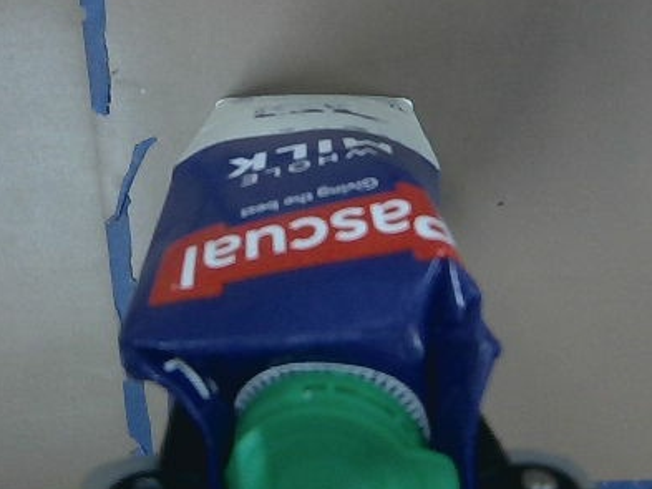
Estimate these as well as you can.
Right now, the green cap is 4.4 cm from the gripper tips.
